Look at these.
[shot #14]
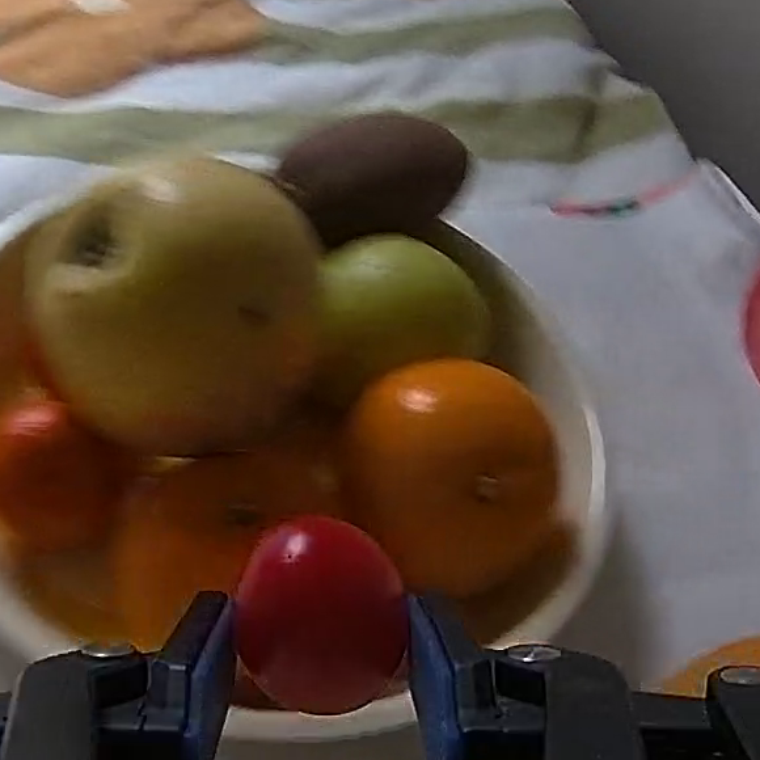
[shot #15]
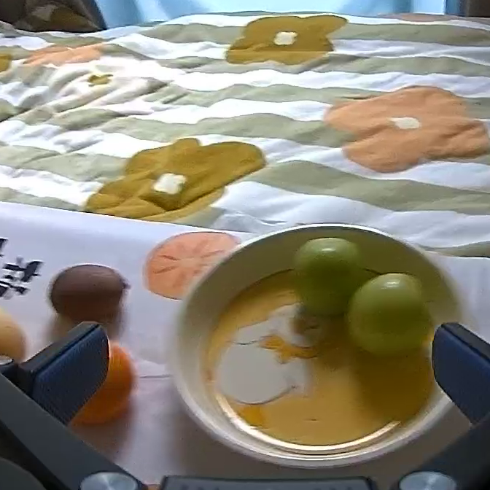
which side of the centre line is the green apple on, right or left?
right

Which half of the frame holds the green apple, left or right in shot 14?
left

